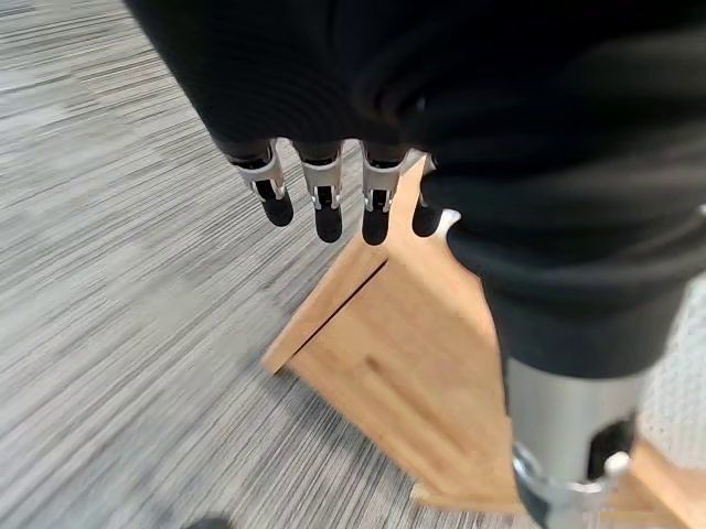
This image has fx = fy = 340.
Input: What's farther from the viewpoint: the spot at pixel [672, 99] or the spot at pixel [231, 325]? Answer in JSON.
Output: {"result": "spot at pixel [231, 325]"}
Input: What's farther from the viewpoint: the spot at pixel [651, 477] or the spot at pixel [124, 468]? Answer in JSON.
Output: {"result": "spot at pixel [124, 468]"}
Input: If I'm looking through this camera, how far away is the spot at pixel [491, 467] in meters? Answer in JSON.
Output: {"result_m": 0.432}
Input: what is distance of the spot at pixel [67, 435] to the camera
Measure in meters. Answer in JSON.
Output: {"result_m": 0.439}
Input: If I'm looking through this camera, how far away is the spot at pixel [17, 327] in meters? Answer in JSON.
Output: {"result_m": 0.464}
